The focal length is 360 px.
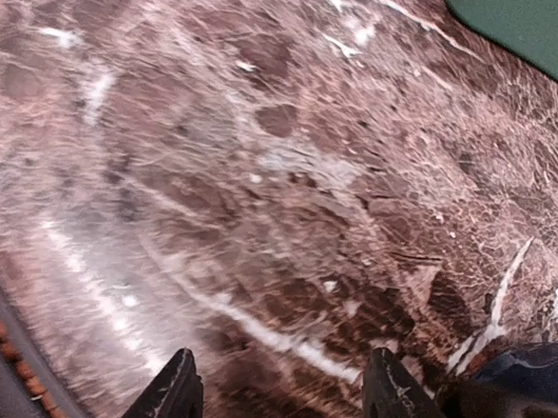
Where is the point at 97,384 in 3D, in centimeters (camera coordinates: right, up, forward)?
(-6.5, -6.3, 10.8)

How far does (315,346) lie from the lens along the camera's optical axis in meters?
0.12

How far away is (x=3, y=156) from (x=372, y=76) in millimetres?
170

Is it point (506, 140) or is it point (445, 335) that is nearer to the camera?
point (445, 335)

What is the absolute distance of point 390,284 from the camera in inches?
5.01

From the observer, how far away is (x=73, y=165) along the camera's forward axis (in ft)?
0.42

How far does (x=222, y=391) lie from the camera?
11.3cm

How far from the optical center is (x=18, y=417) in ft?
0.33

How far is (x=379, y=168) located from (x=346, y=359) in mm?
74

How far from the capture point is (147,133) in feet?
0.44

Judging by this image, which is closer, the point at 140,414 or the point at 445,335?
the point at 140,414

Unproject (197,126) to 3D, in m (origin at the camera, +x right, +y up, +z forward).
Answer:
(-0.032, 0.032, 0.137)

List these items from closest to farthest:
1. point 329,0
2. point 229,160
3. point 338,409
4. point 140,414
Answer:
point 140,414 → point 338,409 → point 229,160 → point 329,0

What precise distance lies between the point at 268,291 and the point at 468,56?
156mm

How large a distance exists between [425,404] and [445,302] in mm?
73

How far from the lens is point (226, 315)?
0.12 meters

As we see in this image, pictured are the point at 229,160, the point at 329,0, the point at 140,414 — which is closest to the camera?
the point at 140,414

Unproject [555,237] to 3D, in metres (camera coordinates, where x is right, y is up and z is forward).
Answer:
(0.133, -0.014, 0.139)

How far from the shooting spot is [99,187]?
127mm

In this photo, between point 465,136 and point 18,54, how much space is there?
0.736 feet

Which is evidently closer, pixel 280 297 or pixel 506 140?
pixel 280 297

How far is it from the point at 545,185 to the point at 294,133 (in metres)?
0.13

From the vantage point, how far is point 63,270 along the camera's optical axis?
11.8cm
